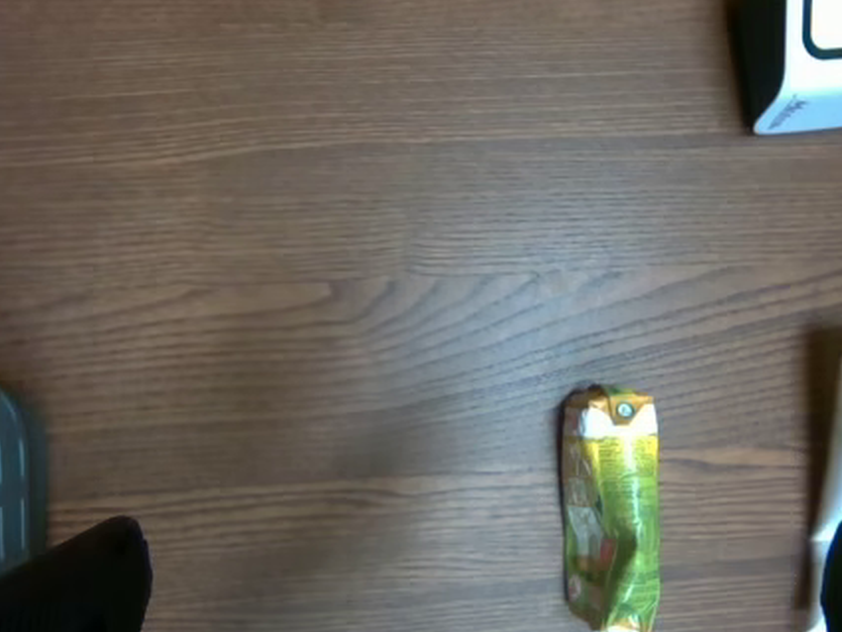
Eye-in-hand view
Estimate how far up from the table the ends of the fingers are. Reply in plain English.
The drop is 310 millimetres.
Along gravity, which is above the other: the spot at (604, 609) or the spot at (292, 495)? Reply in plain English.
The spot at (604, 609) is higher.
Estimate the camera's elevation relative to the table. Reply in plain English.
It's 407 millimetres up.
